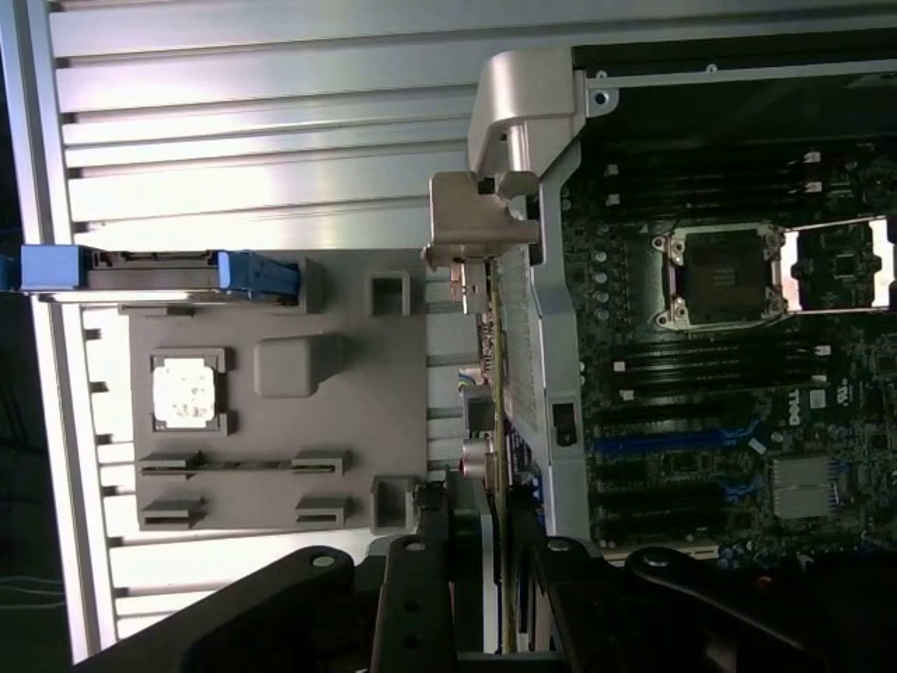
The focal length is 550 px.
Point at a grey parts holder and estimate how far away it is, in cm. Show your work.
Location: (250, 476)
Opposite edges: (133, 391), (426, 391)
Apparent size = 426 - 133 = 293 px
Real size ≈ 21.7 cm
Distance from the camera = focal length × real size / apparent size = 550 × 21.7 / 293 = 40.7 cm
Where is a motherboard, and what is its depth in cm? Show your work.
Location: (730, 279)
Opposite edges: (728, 149), (738, 567)
Apparent size = √((738 - 728)² + (567 - 149)²) = 418 px
Real size ≈ 30.5 cm
Distance from the camera = focal length × real size / apparent size = 550 × 30.5 / 418 = 40.1 cm
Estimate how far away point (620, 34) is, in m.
0.40
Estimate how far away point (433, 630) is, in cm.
7.9
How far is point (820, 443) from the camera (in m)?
0.41
